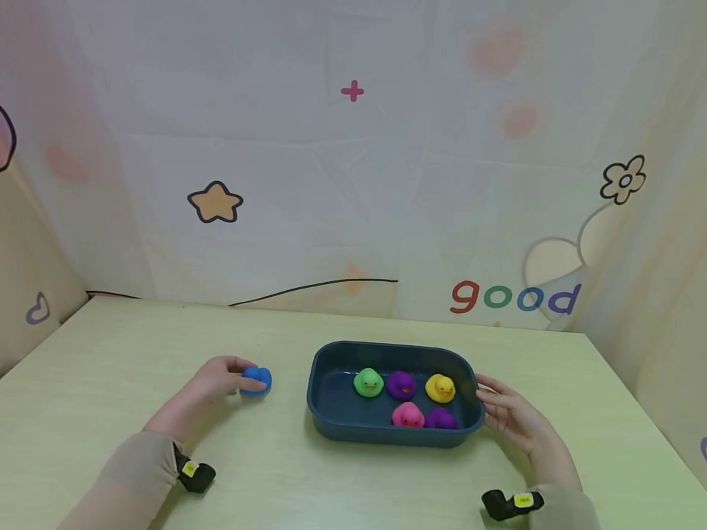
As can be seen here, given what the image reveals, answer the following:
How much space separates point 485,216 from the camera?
67.5 centimetres

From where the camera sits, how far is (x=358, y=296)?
0.76 m

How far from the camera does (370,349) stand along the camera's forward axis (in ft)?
2.12

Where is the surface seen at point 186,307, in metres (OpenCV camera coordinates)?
(-0.330, 0.094, 0.754)

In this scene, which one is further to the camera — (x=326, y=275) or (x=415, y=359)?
(x=326, y=275)

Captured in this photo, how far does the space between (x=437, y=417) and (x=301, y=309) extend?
1.158ft

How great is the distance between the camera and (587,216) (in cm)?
66.4

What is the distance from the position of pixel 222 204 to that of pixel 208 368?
0.30 m

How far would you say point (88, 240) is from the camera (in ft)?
2.31

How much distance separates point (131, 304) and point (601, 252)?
2.988 ft

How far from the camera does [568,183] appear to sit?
0.64 meters

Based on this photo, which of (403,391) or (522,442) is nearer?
(522,442)

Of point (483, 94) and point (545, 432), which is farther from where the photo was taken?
point (483, 94)

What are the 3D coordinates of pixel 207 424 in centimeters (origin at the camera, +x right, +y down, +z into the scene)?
(-19.3, 23.5, 50.6)

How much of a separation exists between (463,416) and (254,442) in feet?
0.99

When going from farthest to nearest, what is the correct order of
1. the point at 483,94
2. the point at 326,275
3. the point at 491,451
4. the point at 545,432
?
the point at 326,275
the point at 483,94
the point at 491,451
the point at 545,432

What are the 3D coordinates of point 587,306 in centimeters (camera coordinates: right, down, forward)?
(47.3, 9.4, 74.6)

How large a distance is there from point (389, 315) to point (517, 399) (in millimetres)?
318

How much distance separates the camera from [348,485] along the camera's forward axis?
0.47 meters

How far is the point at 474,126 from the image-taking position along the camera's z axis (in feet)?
2.00

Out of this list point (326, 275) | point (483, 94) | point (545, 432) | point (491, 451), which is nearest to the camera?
point (545, 432)

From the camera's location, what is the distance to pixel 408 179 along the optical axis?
25.53 inches

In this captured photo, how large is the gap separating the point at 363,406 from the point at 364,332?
17.7 cm
